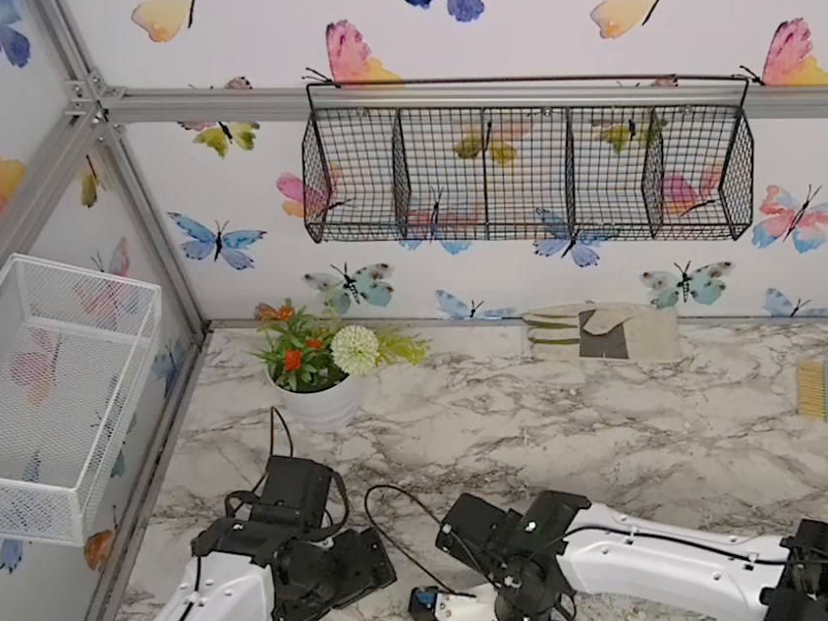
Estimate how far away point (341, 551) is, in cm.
78.3
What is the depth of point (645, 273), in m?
1.214
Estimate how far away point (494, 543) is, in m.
0.685
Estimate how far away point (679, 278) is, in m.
1.217
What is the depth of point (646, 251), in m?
1.175
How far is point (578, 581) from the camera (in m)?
0.613
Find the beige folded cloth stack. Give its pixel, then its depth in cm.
(644, 332), 122.6 cm
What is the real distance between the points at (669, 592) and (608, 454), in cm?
50.6
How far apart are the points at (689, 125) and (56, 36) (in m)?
0.773
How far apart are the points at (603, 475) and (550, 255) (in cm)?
36.5
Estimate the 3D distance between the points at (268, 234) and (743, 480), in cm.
80.1
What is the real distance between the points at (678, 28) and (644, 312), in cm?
46.2
